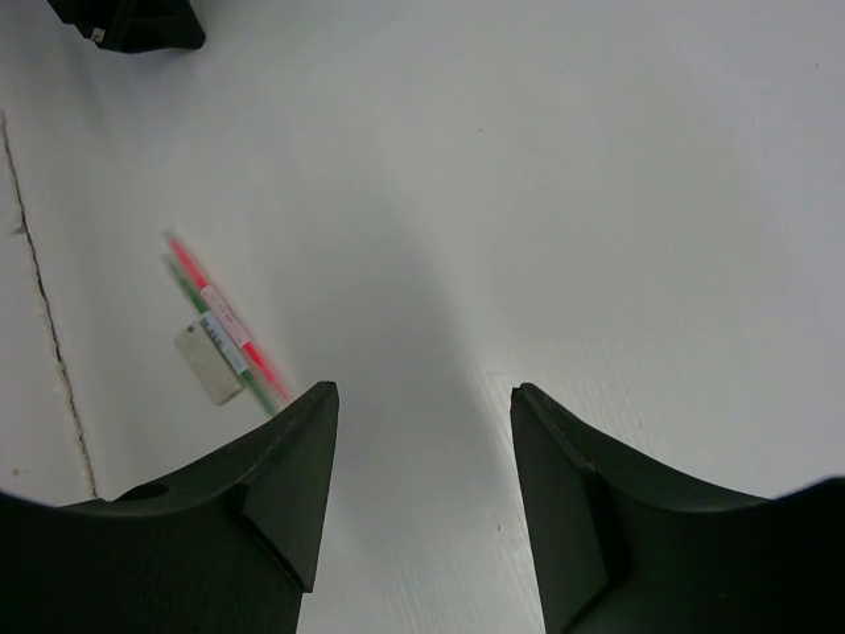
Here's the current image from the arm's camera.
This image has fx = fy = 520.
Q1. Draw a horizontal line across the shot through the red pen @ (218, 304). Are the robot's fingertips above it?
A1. no

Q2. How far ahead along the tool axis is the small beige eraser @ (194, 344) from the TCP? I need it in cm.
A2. around 13.1 centimetres

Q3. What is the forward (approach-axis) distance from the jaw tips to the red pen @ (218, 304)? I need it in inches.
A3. around 6.1 inches

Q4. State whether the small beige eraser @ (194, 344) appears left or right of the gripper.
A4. left

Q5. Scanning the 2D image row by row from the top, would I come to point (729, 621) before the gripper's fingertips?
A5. no

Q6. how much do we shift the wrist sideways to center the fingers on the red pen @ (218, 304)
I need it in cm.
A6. left: 13.8 centimetres

